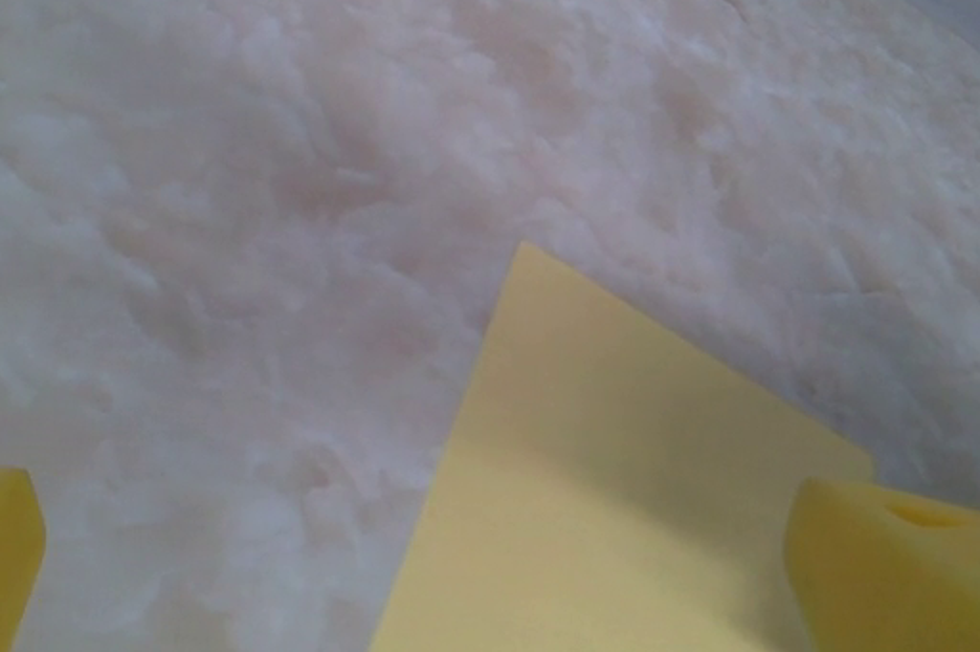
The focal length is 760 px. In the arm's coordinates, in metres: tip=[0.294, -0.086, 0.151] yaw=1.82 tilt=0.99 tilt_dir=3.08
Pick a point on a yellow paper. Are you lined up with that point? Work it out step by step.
Yellow paper: pixel (598, 545)
Where the gripper would land, going straight down: (197, 566)
Offset right in the image ~ 0.135 m
Offset up in the image ~ 0.011 m
Image right, in the arm's axes = (cos(yaw), sin(yaw)) = (cos(1.82), sin(1.82)) = (-0.247, 0.969)
Image up, in the arm's axes = (-sin(yaw), cos(yaw)) = (-0.969, -0.247)
Move = offset right * image right + offset up * image up = 0.135 * (-0.247, 0.969) + 0.011 * (-0.969, -0.247) = (-0.044, 0.128) m
Target = tip + move = (0.294, -0.086) + (-0.044, 0.128) = (0.250, 0.042) m
Distance to move = sqrt((-0.044)**2 + 0.128**2) = 0.135 m
Lined up (within 0.02 m)? 0.135 >= 0.02, so no
